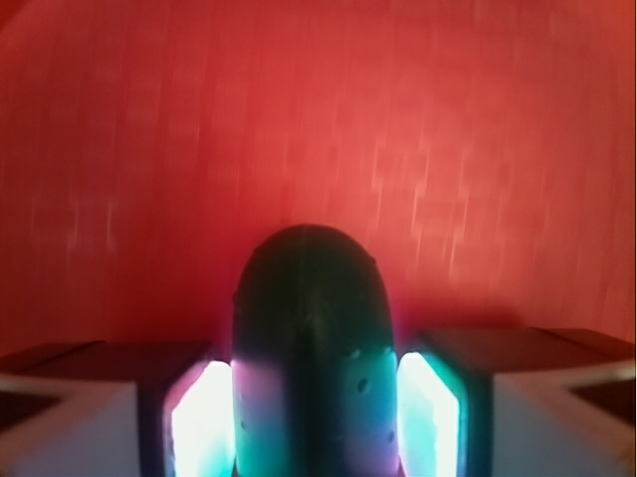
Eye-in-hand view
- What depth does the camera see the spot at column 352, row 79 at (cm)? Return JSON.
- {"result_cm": 7.9}
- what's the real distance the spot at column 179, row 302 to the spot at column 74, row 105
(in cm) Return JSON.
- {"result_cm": 5.6}
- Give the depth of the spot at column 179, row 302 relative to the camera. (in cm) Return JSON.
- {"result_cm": 8.3}
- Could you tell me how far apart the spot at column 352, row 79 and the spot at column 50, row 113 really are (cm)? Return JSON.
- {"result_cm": 7.6}
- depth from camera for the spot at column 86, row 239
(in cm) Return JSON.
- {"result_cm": 8.1}
